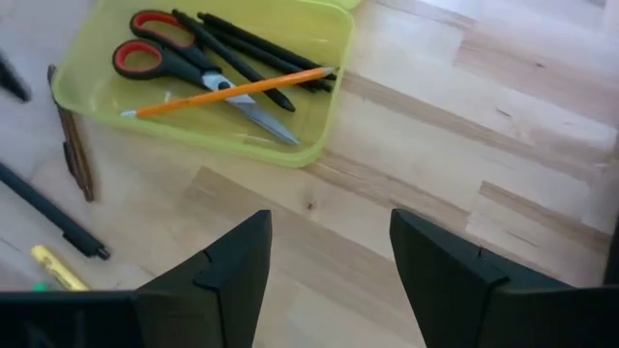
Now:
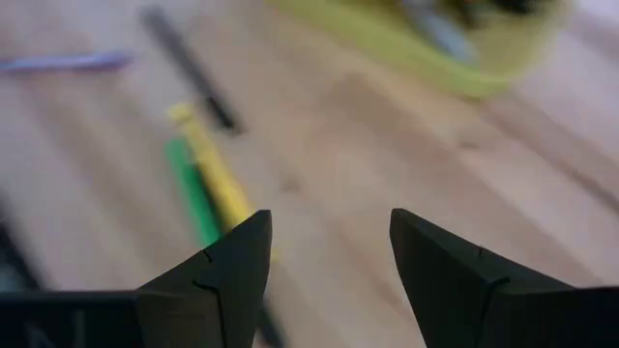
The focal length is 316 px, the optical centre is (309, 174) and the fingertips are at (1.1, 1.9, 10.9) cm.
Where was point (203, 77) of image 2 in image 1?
[58, 214]
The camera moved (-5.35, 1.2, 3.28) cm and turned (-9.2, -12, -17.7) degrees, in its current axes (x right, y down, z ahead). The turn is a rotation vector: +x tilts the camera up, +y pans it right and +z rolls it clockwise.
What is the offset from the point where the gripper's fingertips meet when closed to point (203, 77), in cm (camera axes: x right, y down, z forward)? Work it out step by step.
Match in image 1: (58, 214)
Lens distortion: small
Corrected for the turn = (58, 214) rotated by (9.2, 12, 17.7) degrees = (156, 102)
Parallax in x = 156 − 203 = -47 px
Pixels from centre = 156 − 309 = -153 px
Depth = (focal length × move right − pixels from centre × move ahead) ÷ parallax = (316 × (-5.35) − (-153) × 3.28) ÷ (-47) = (-1690.6 − (-501.84)) ÷ (-47) = -1188.76 ÷ (-47) = 25.3 cm
Right of the camera = (x − centre x) × depth ÷ focal length = (203 − 309) × 25.3 ÷ 316 = -8.5 cm
Down from the camera = (y − centre y) × depth ÷ focal length = (77 − 174) × 25.3 ÷ 316 = -7.8 cm
From the fingertips = (right, down, depth) − fingertips = (-8.5, -7.8, 25.3) − (1.1, 1.9, 10.9) = (-9.6, -9.7, 14.4) cm
Between the fingers? no
